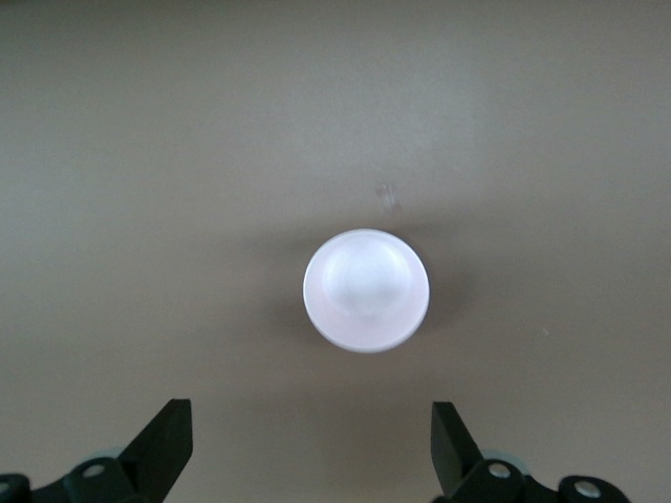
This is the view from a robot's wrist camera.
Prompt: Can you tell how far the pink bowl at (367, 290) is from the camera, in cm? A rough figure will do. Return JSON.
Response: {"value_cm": 43}

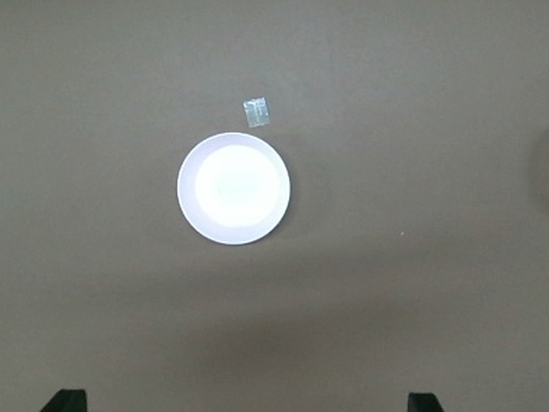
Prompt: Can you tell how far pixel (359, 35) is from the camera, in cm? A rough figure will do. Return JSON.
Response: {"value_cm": 60}

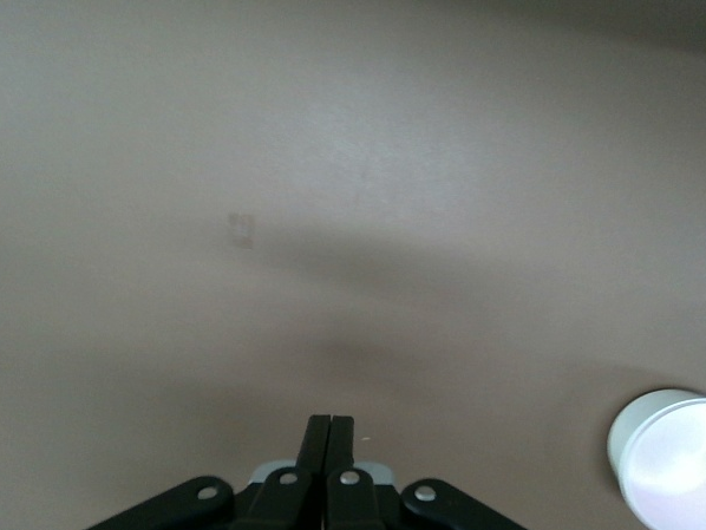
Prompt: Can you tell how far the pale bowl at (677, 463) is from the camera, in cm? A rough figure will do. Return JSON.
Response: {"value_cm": 40}

